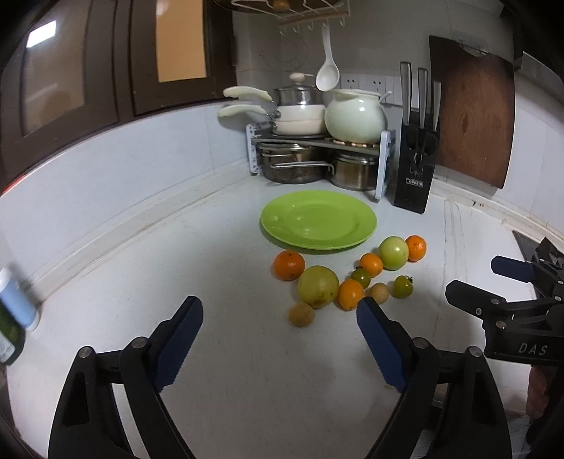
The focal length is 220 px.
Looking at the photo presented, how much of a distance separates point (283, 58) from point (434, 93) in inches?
18.77

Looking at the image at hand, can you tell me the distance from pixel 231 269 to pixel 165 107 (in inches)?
18.41

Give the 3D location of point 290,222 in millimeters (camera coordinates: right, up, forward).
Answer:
(22, 31, 412)

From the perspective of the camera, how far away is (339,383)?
0.174 metres

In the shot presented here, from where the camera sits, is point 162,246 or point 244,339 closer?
point 244,339

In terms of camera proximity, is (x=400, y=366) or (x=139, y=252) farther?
(x=139, y=252)

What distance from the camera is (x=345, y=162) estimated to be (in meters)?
0.505

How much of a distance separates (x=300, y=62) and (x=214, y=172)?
440 millimetres

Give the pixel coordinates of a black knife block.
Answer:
[418,158]

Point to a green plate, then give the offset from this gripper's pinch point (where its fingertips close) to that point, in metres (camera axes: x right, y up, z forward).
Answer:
(318, 219), offset (0.076, 0.074, 0.288)

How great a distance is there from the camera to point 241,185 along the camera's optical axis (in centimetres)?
61.3

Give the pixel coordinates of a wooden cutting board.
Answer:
(472, 113)

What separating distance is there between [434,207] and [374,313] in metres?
0.528

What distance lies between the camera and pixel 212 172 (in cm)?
57.6

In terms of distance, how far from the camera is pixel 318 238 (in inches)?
14.39

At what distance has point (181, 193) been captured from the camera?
0.500m

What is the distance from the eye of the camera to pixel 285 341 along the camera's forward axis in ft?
0.724

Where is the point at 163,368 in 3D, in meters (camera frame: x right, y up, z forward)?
(-0.043, -0.047, 0.061)

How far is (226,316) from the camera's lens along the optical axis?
0.251m

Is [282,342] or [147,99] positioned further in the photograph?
[147,99]
